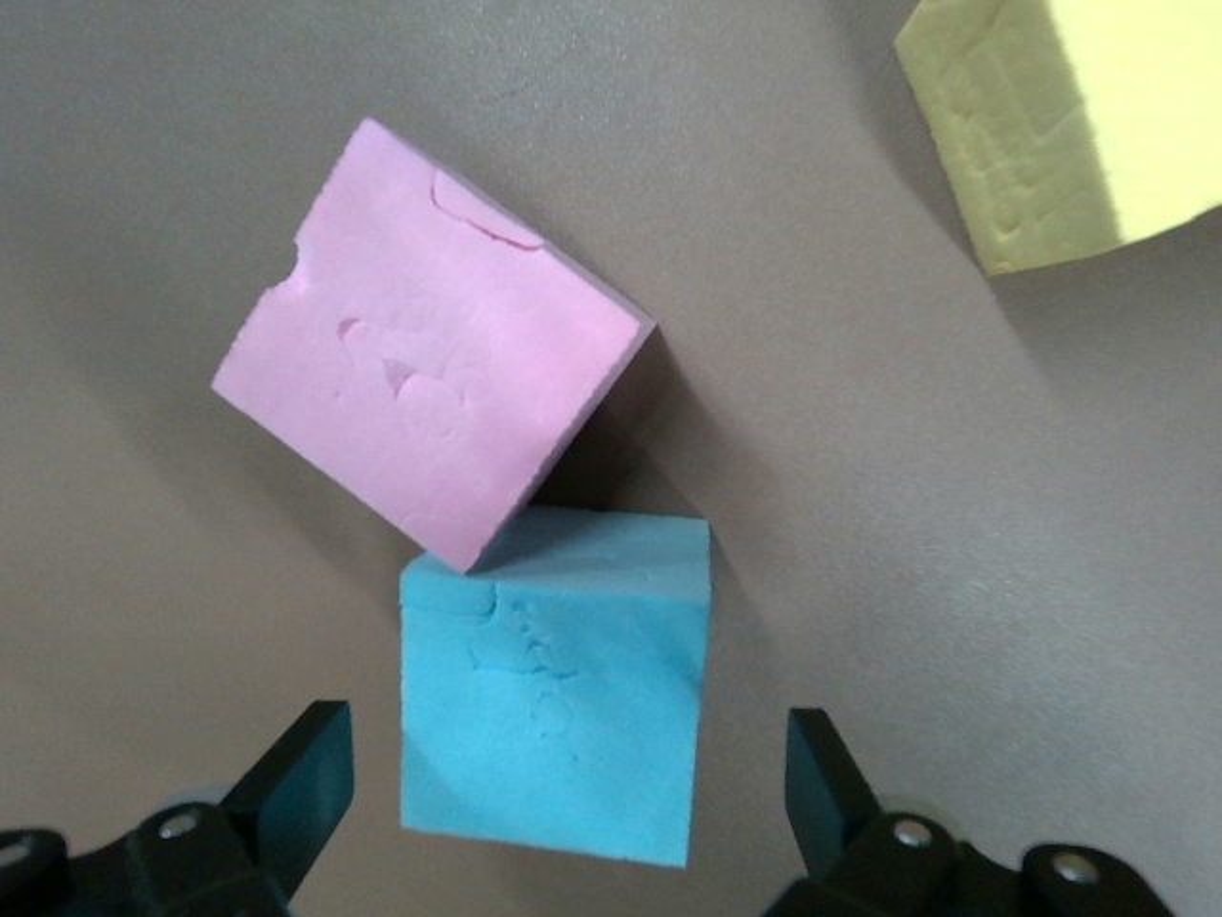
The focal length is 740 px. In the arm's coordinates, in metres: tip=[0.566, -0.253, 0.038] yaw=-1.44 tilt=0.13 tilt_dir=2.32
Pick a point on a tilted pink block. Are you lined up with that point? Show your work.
Tilted pink block: pixel (430, 344)
Going straight down, the gripper lands at: (570, 746)
Error right in the picture: about -0.021 m
Error up in the picture: about 0.088 m
Picture right, in the arm's axes = (cos(yaw), sin(yaw)) = (cos(-1.44), sin(-1.44)) = (0.130, -0.991)
Picture up, in the arm's axes = (-sin(yaw), cos(yaw)) = (0.991, 0.130)
Move = error right * picture right + error up * picture up = -0.021 * (0.130, -0.991) + 0.088 * (0.991, 0.130) = (0.084, 0.032) m
New position = tip + move = (0.566, -0.253) + (0.084, 0.032) = (0.650, -0.221) m
Length of the move = sqrt(0.084^2 + 0.032^2) = 0.090 m
Lined up (within 0.02 m)? 0.090 >= 0.02, so no
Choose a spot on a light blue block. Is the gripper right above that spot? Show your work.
Light blue block: pixel (556, 698)
Going straight down, the gripper lands at: (570, 746)
Error right in the picture: about 0.000 m
Error up in the picture: about 0.018 m
Picture right, in the arm's axes = (cos(yaw), sin(yaw)) = (cos(-1.44), sin(-1.44)) = (0.130, -0.991)
Picture up, in the arm's axes = (-sin(yaw), cos(yaw)) = (0.991, 0.130)
Move = error right * picture right + error up * picture up = 0.000 * (0.130, -0.991) + 0.018 * (0.991, 0.130) = (0.018, 0.002) m
New position = tip + move = (0.566, -0.253) + (0.018, 0.002) = (0.584, -0.251) m
Length of the move = sqrt(0.018^2 + 0.002^2) = 0.018 m
Lined up (within 0.02 m)? 0.018 < 0.02, so yes
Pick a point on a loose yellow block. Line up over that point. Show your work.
Loose yellow block: pixel (1070, 115)
Going straight down, the gripper lands at: (570, 746)
Error right in the picture: about 0.088 m
Error up in the picture: about 0.123 m
Picture right, in the arm's axes = (cos(yaw), sin(yaw)) = (cos(-1.44), sin(-1.44)) = (0.130, -0.991)
Picture up, in the arm's axes = (-sin(yaw), cos(yaw)) = (0.991, 0.130)
Move = error right * picture right + error up * picture up = 0.088 * (0.130, -0.991) + 0.123 * (0.991, 0.130) = (0.133, -0.071) m
New position = tip + move = (0.566, -0.253) + (0.133, -0.071) = (0.699, -0.324) m
Length of the move = sqrt(0.133^2 + (-0.071)^2) = 0.151 m
Lined up to begin with (within 0.02 m)? 0.151 >= 0.02, so no
